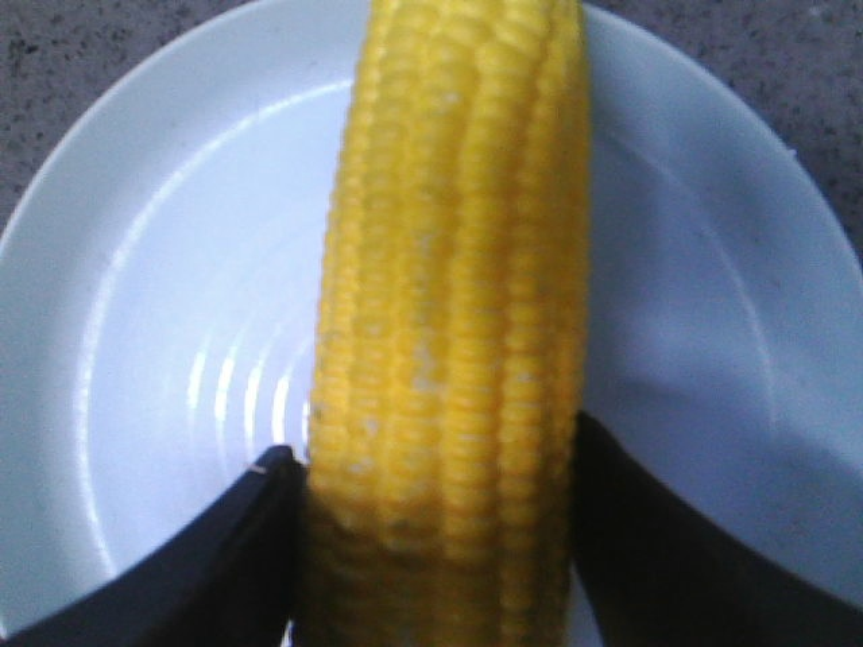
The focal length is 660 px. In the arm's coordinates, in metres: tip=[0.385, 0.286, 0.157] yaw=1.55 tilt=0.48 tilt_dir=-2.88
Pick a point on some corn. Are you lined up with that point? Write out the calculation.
Corn: pixel (453, 313)
Spot straight below the gripper: (444, 490)
Offset right in the image ≈ 0.004 m
Offset up in the image ≈ 0.029 m
Image right, in the arm's axes = (cos(yaw), sin(yaw)) = (cos(1.55), sin(1.55)) = (0.021, 1.000)
Image up, in the arm's axes = (-sin(yaw), cos(yaw)) = (-1.000, 0.021)
Move = offset right * image right + offset up * image up = 0.004 * (0.021, 1.000) + 0.029 * (-1.000, 0.021) = (-0.029, 0.005) m
New position = tip + move = (0.385, 0.286) + (-0.029, 0.005) = (0.356, 0.291) m
Distance to move = sqrt((-0.029)^2 + 0.005^2) = 0.029 m
Lined up (within 0.02 m)? 0.029 >= 0.02, so no
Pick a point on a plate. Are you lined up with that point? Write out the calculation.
Plate: pixel (159, 252)
Spot straight below the gripper: (444, 490)
Offset right in the image ≈ -0.069 m
Offset up in the image ≈ 0.050 m
Image right, in the arm's axes = (cos(yaw), sin(yaw)) = (cos(1.55), sin(1.55)) = (0.021, 1.000)
Image up, in the arm's axes = (-sin(yaw), cos(yaw)) = (-1.000, 0.021)
Move = offset right * image right + offset up * image up = -0.069 * (0.021, 1.000) + 0.050 * (-1.000, 0.021) = (-0.051, -0.068) m
New position = tip + move = (0.385, 0.286) + (-0.051, -0.068) = (0.334, 0.218) m
Distance to move = sqrt((-0.051)^2 + (-0.068)^2) = 0.085 m
Lined up (within 0.02 m)? 0.085 >= 0.02, so no
